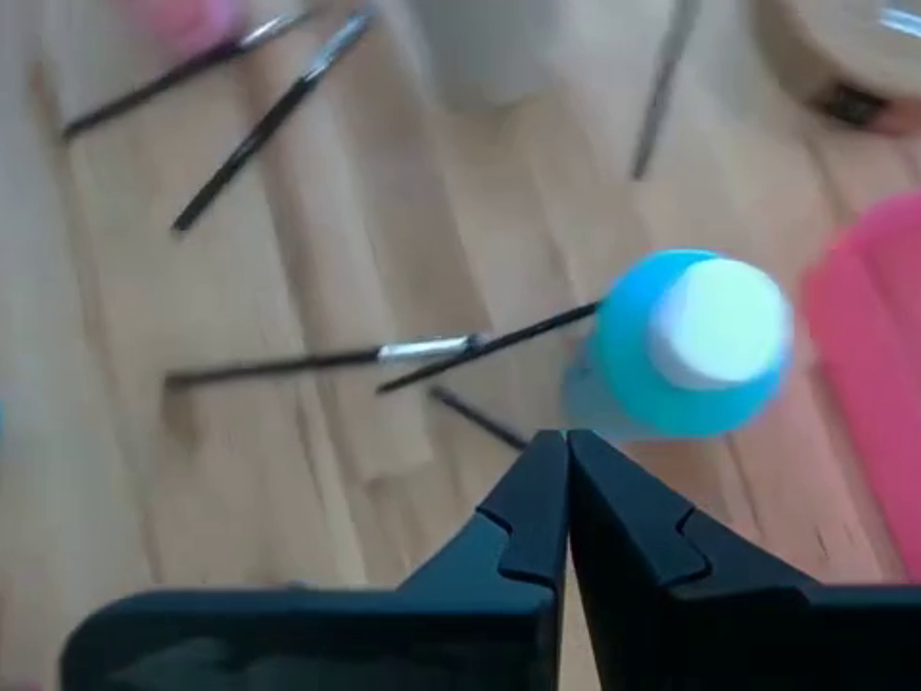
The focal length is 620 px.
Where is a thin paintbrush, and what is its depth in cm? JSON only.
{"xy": [342, 41], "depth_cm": 32.2}
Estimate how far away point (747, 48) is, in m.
0.323
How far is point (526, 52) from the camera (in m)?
0.290
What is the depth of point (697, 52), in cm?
32.3
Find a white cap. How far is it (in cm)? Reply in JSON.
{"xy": [722, 319], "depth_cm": 13.3}
